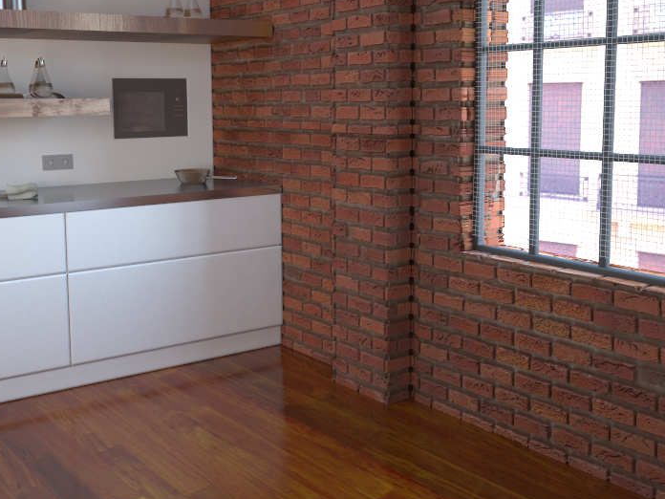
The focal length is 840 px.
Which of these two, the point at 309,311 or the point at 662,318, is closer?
the point at 662,318

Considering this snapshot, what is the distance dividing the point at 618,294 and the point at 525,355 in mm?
494

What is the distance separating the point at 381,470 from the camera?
3.07 metres

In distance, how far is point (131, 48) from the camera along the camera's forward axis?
178 inches

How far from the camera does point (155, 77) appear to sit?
4629 millimetres

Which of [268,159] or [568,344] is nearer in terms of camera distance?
[568,344]

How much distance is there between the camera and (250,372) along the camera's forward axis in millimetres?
4111

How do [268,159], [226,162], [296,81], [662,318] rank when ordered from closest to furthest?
[662,318] < [296,81] < [268,159] < [226,162]

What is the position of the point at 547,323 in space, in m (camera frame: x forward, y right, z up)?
(3.13, 0.78, -0.27)

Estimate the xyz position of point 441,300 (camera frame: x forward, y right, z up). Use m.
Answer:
(3.55, 0.45, -0.21)

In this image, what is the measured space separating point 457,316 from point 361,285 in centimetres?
47

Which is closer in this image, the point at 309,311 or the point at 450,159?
the point at 450,159

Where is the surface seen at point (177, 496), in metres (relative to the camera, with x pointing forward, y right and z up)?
(2.85, -0.52, -0.82)

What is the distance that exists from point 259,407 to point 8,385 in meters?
1.12

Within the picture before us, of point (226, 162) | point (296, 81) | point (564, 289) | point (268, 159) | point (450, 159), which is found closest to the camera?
point (564, 289)

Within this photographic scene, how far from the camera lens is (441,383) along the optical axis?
3.63 metres

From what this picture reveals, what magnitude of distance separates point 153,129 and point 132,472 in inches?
87.8

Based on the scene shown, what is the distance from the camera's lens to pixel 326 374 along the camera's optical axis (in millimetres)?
4090

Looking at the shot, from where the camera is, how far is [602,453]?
9.89 ft

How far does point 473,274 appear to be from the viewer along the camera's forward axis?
11.1 feet

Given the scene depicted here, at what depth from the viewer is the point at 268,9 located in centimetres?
430

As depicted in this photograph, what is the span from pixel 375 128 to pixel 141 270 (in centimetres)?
132

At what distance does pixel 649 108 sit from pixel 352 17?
354cm
